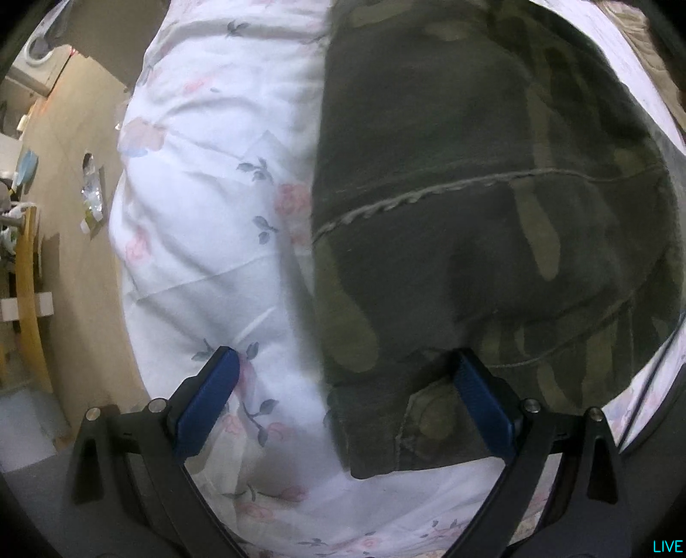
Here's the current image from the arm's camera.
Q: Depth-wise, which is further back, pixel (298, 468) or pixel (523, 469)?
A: pixel (298, 468)
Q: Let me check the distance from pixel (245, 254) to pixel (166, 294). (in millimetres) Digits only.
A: 45
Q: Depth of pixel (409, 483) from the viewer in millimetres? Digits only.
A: 111
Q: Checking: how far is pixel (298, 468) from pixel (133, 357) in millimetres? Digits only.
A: 109
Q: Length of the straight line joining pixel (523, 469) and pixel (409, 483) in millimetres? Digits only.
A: 103
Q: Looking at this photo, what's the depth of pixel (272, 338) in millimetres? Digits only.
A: 113
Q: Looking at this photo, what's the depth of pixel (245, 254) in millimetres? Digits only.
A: 112
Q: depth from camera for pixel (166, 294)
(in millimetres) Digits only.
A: 105
